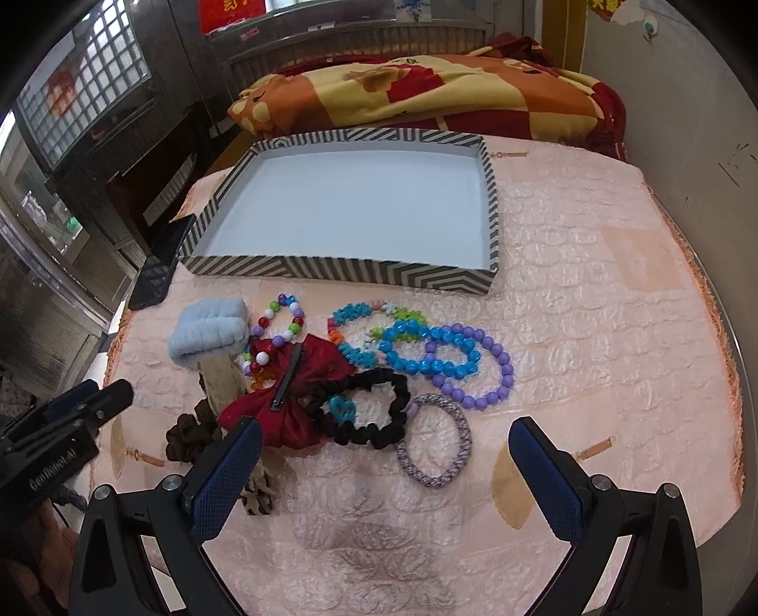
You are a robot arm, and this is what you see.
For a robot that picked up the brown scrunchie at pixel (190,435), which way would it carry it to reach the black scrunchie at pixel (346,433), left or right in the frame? right
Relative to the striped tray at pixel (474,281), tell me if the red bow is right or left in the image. left
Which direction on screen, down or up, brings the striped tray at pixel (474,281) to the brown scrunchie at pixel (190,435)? down
